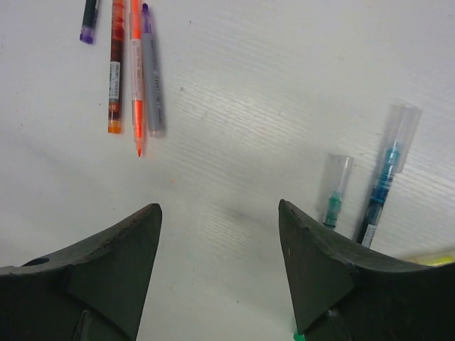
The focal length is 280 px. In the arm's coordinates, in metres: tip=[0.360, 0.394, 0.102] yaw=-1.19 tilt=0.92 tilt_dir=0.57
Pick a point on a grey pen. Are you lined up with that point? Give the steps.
Grey pen: pixel (149, 44)
Where the gripper would land if it went straight down: (243, 199)
Offset right in the picture: about -0.072 m
Offset up in the picture: about 0.122 m
Picture right, in the arm's axes = (cos(yaw), sin(yaw)) = (cos(-1.19), sin(-1.19)) = (0.372, -0.928)
Picture up, in the arm's axes = (-sin(yaw), cos(yaw)) = (0.928, 0.372)
Move = offset right * picture right + offset up * picture up = -0.072 * (0.372, -0.928) + 0.122 * (0.928, 0.372) = (0.086, 0.112) m
Target = tip + move = (0.360, 0.394) + (0.086, 0.112) = (0.446, 0.506) m
Length of the move = sqrt(0.086^2 + 0.112^2) = 0.141 m
Lined up (within 0.02 m)? 0.141 >= 0.02, so no
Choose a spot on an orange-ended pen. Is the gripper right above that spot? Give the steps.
Orange-ended pen: pixel (135, 14)
Where the gripper would land if it went straight down: (243, 199)
Offset right in the picture: about -0.084 m
Offset up in the picture: about 0.149 m
Picture right, in the arm's axes = (cos(yaw), sin(yaw)) = (cos(-1.19), sin(-1.19)) = (0.372, -0.928)
Picture up, in the arm's axes = (-sin(yaw), cos(yaw)) = (0.928, 0.372)
Move = offset right * picture right + offset up * picture up = -0.084 * (0.372, -0.928) + 0.149 * (0.928, 0.372) = (0.107, 0.133) m
Target = tip + move = (0.360, 0.394) + (0.107, 0.133) = (0.467, 0.527) m
Length of the move = sqrt(0.107^2 + 0.133^2) = 0.171 m
Lined up (within 0.02 m)? 0.171 >= 0.02, so no
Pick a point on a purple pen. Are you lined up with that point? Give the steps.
Purple pen: pixel (87, 21)
Where the gripper would land if it went straight down: (243, 199)
Offset right in the picture: about -0.128 m
Offset up in the picture: about 0.148 m
Picture right, in the arm's axes = (cos(yaw), sin(yaw)) = (cos(-1.19), sin(-1.19)) = (0.372, -0.928)
Picture up, in the arm's axes = (-sin(yaw), cos(yaw)) = (0.928, 0.372)
Move = offset right * picture right + offset up * picture up = -0.128 * (0.372, -0.928) + 0.148 * (0.928, 0.372) = (0.090, 0.174) m
Target = tip + move = (0.360, 0.394) + (0.090, 0.174) = (0.450, 0.568) m
Length of the move = sqrt(0.090^2 + 0.174^2) = 0.196 m
Lined up (within 0.02 m)? 0.196 >= 0.02, so no
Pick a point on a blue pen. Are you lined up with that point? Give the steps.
Blue pen: pixel (407, 115)
Where the gripper would land if it went straight down: (243, 199)
Offset right in the picture: about 0.112 m
Offset up in the picture: about 0.056 m
Picture right, in the arm's axes = (cos(yaw), sin(yaw)) = (cos(-1.19), sin(-1.19)) = (0.372, -0.928)
Picture up, in the arm's axes = (-sin(yaw), cos(yaw)) = (0.928, 0.372)
Move = offset right * picture right + offset up * picture up = 0.112 * (0.372, -0.928) + 0.056 * (0.928, 0.372) = (0.094, -0.083) m
Target = tip + move = (0.360, 0.394) + (0.094, -0.083) = (0.454, 0.311) m
Length of the move = sqrt(0.094^2 + (-0.083)^2) = 0.125 m
Lined up (within 0.02 m)? 0.125 >= 0.02, so no
